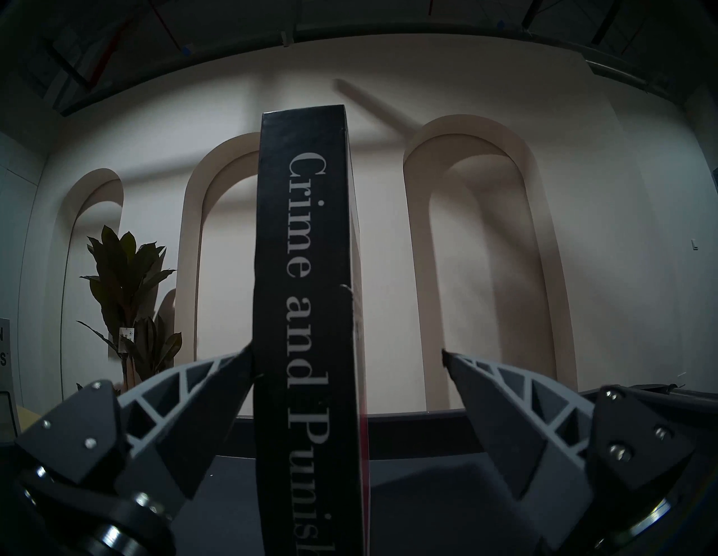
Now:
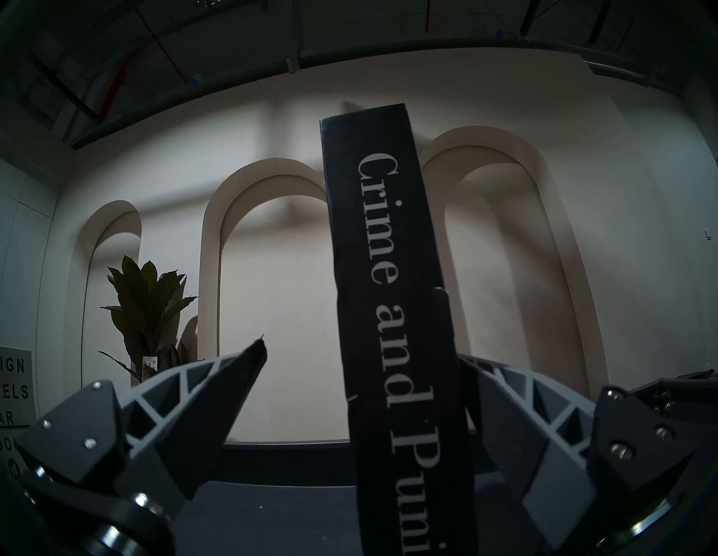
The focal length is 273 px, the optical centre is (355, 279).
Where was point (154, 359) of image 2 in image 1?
[131, 330]
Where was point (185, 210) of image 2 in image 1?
[167, 182]
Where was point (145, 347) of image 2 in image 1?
[122, 318]
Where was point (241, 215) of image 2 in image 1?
[225, 189]
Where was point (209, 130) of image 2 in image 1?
[197, 100]
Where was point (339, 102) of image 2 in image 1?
[333, 80]
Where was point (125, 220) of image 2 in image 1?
[108, 188]
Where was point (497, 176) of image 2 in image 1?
[485, 168]
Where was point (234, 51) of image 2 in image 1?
[230, 21]
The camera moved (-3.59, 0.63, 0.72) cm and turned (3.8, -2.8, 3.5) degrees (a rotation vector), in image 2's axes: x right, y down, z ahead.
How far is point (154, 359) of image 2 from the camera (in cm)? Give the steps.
In image 1: (131, 330)
Lens distortion: too large to triangulate
Estimated depth ≈ 126.4 cm
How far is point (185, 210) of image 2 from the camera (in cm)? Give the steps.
In image 1: (167, 182)
Lens distortion: too large to triangulate
Estimated depth ≈ 163.6 cm
